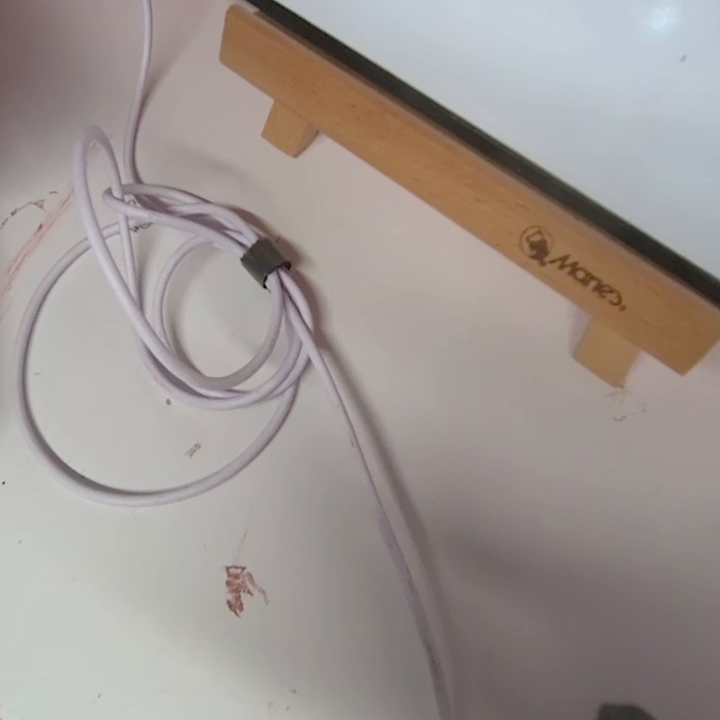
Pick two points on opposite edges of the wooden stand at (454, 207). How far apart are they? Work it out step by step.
Real size ~ 19.0 cm
Endpoints: (219, 52), (694, 366)
Size in the image = sqrt((694 - 219)**2 + (366 - 52)**2) = 569 px
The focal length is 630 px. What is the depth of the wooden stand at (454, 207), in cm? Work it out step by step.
Depth = focal length * real size / size in the image = 630 * 19.0 / 569 = 21.0 cm
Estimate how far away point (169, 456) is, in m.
0.235
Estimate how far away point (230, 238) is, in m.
0.259
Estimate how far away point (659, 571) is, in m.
0.212
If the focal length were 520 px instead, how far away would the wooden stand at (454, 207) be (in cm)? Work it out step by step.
Depth = focal length * real size / size in the image = 520 * 19.0 / 569 = 17.4 cm
